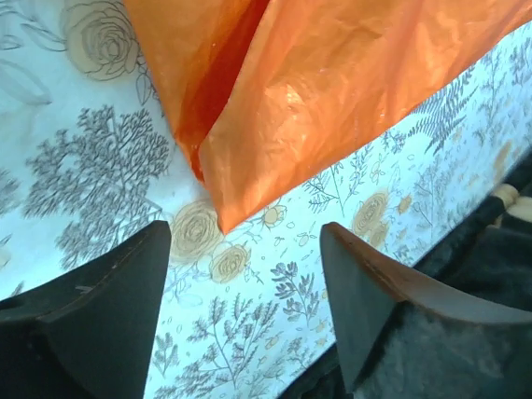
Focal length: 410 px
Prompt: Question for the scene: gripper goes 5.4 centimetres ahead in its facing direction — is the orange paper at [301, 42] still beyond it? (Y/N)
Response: Y.

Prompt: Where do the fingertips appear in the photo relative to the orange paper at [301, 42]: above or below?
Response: Below.

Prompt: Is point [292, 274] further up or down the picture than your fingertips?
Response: Down.

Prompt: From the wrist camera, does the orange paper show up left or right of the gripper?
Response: right

